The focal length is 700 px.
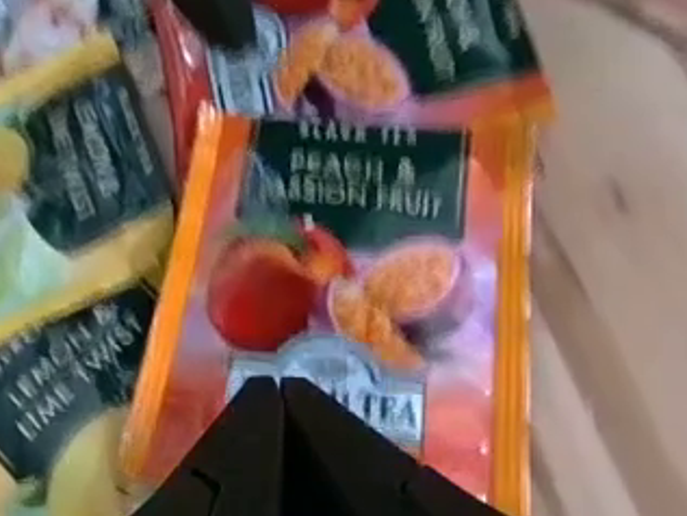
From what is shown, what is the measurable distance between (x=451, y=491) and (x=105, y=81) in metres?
0.123

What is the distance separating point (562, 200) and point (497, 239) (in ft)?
0.048

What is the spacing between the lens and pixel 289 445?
0.084 m

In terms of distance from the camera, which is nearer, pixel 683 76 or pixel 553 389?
pixel 553 389

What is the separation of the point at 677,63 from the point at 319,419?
0.349ft

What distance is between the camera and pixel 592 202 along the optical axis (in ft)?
0.449

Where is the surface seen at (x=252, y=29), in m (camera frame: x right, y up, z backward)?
(-0.015, 0.036, -0.111)

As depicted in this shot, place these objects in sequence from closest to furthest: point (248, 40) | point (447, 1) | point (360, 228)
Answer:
point (248, 40) → point (360, 228) → point (447, 1)

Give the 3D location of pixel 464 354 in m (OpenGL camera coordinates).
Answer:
(0.020, -0.016, -0.124)

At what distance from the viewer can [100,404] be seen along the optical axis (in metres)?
0.122

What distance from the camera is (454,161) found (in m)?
0.141

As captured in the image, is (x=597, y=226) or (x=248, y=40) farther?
(x=597, y=226)

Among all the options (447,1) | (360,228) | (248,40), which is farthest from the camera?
(447,1)

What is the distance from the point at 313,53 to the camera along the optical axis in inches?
5.97

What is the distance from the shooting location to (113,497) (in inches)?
4.52

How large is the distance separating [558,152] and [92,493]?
106 mm

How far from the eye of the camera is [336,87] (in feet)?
0.487

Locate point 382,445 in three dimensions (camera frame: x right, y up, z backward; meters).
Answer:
(0.004, -0.021, -0.080)

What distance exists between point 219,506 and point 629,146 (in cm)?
10.9

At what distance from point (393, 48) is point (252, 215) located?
4.8 centimetres

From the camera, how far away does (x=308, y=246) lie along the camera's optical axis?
0.433 ft

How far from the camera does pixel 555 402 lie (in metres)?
0.122
